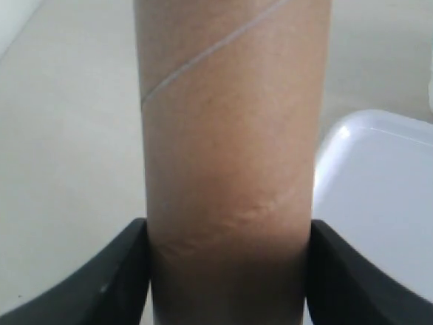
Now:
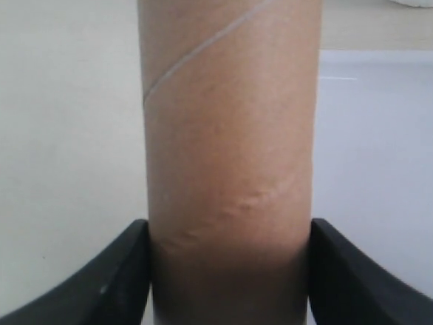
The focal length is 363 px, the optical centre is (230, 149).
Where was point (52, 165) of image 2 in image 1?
[139, 180]
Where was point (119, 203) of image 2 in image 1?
hidden
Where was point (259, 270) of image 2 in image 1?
moved
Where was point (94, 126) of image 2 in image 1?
hidden
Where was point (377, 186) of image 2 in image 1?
[418, 265]
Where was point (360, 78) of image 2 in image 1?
[418, 178]
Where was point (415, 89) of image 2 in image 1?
out of view
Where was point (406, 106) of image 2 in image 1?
out of view
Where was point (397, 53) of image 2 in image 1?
out of view
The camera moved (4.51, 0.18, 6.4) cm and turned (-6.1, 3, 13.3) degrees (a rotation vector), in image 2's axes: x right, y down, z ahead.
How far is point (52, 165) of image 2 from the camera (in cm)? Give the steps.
Same point in image 1: (139, 180)
Lens distortion: small
Corrected for the turn = (139, 180) rotated by (6.1, -3, -13.3) degrees = (125, 164)
Disparity in x = 125 - 52 = 73 px
Pixels from centre = 125 - 230 = -105 px
Depth = (focal length * move right - pixels from centre * move ahead) / disparity = (363 * 4.51 - (-105) * 6.4) / 73 = (1637.13 - (-672)) / 73 = 2309.13 / 73 = 31.6 cm
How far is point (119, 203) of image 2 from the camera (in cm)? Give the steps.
Same point in image 1: hidden, so can't triangulate
Estimated depth ~ 27.0 cm
